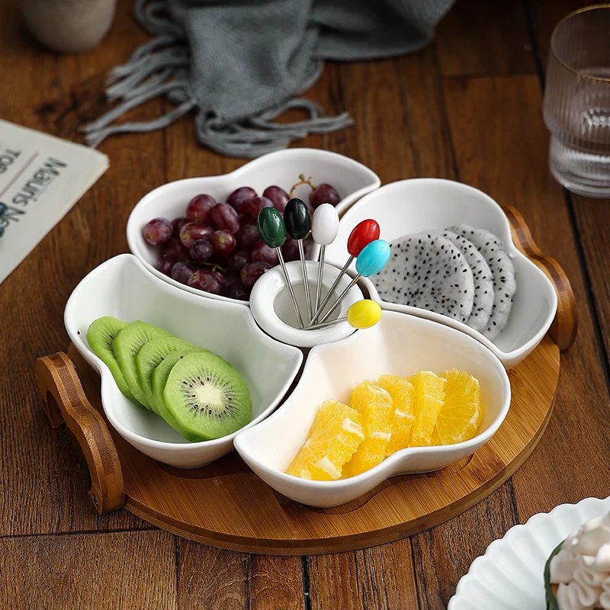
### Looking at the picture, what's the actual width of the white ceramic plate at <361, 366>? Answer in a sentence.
The true width of the white ceramic plate at <361, 366> is 3.2 inches.

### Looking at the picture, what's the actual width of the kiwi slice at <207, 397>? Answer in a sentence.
The true width of the kiwi slice at <207, 397> is 2.0 inches.

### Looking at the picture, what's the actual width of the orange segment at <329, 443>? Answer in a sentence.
The true width of the orange segment at <329, 443> is 1.1 inches.

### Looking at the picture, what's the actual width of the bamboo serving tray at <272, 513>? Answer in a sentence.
The true width of the bamboo serving tray at <272, 513> is 10.1 inches.

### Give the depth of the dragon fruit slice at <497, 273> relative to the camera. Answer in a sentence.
The range from the camera to the dragon fruit slice at <497, 273> is 31.1 inches.

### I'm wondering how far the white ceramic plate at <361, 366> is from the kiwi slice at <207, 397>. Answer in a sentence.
In the real scene, the kiwi slice at <207, 397> and the white ceramic plate at <361, 366> are separated by 3.6 inches, point to point.

